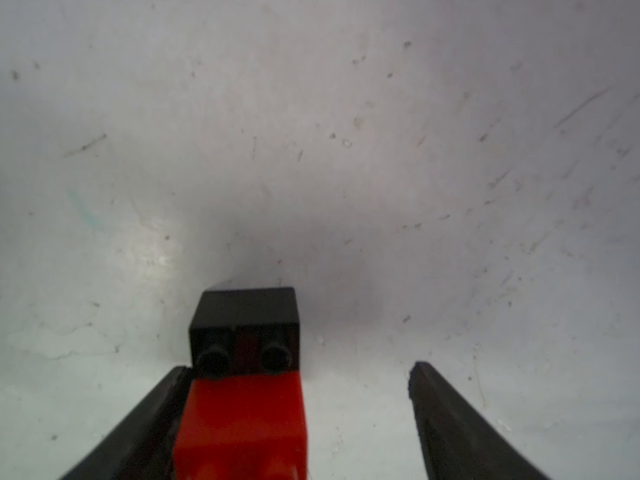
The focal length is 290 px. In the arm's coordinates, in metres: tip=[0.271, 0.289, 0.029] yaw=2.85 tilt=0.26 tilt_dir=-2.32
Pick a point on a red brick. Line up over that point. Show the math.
Red brick: pixel (244, 424)
Going straight down, the gripper lands at: (300, 381)
Offset right in the image ≈ -0.017 m
Offset up in the image ≈ 0.007 m, ignoring height (the point only appears below the landing spot because of the viewpoint)
Image right, in the arm's axes = (cos(yaw), sin(yaw)) = (cos(2.85), sin(2.85)) = (-0.958, 0.287)
Image up, in the arm's axes = (-sin(yaw), cos(yaw)) = (-0.287, -0.958)
Move = offset right * image right + offset up * image up = -0.017 * (-0.958, 0.287) + 0.007 * (-0.287, -0.958) = (0.014, -0.012) m
Target = tip + move = (0.271, 0.289) + (0.014, -0.012) = (0.285, 0.277) m
Distance to move = sqrt(0.014^2 + (-0.012)^2) = 0.018 m
Lined up to begin with (within 0.02 m)? 0.018 < 0.02, so yes
